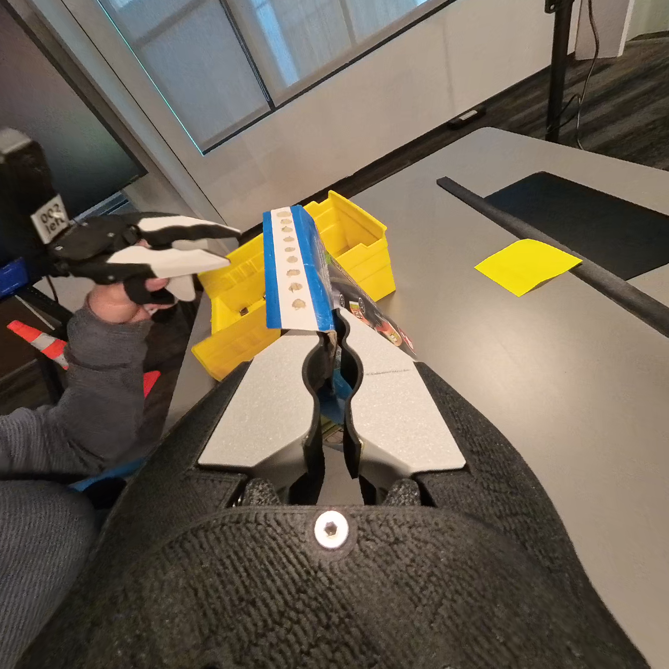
camera range to point 490,429 (centimetres)	7.3
estimated 3D distance, point 170,120 to point 391,347 (centimetres)	299.6
closer to viewer point 106,241 vs point 485,200	point 106,241
more distant of point 397,131 / point 391,347	point 397,131
point 501,25 depth value (centimetres)	217.3
depth at point 170,120 (centimetres)	220.4
